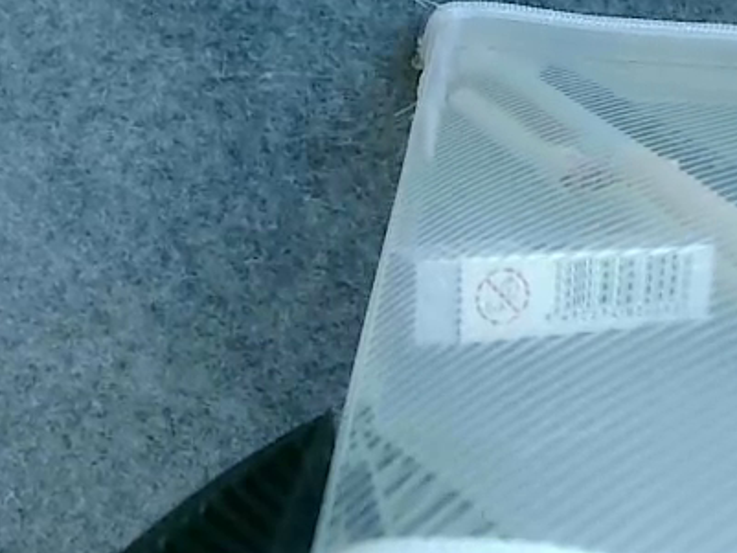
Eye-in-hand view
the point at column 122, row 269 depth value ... 9.8 in
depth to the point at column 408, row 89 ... 9.6 in
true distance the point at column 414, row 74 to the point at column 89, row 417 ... 5.6 in
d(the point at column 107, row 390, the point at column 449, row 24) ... 5.8 in
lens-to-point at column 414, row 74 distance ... 9.6 in
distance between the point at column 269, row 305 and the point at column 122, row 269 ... 1.8 in
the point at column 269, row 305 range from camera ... 9.8 in
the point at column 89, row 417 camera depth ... 9.9 in
